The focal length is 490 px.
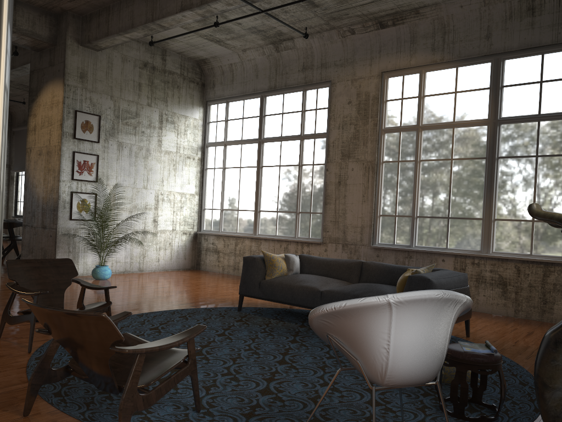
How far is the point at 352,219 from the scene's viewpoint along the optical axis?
976 centimetres

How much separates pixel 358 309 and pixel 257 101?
31.7ft

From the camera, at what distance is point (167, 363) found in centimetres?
329

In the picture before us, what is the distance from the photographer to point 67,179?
9.78 meters

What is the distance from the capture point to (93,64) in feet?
33.1

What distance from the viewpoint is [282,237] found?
10911 millimetres

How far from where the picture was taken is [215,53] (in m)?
11.6

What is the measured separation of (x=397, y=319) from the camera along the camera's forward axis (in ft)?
8.24

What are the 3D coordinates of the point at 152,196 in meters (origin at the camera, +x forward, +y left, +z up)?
(11.41, 3.02, 0.71)

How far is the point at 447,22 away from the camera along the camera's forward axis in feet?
28.3

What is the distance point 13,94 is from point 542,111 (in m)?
16.5

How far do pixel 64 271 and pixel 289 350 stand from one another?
267 cm

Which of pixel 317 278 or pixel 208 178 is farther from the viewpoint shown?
pixel 208 178

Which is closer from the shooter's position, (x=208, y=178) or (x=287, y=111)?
(x=287, y=111)

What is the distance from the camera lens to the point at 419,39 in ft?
29.5

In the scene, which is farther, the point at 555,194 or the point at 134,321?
the point at 555,194

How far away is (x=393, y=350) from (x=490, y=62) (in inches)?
288

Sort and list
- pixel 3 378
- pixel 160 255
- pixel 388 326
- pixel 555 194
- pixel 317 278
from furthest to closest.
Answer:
pixel 160 255 → pixel 555 194 → pixel 317 278 → pixel 3 378 → pixel 388 326

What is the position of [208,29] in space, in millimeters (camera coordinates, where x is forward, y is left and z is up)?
(10183, 1511, 4114)

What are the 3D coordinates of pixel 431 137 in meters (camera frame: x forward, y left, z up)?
(8.87, -2.74, 1.62)

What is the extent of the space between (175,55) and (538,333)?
31.8 ft

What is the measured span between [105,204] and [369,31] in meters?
6.19

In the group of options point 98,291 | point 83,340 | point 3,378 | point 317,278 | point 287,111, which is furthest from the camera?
point 287,111
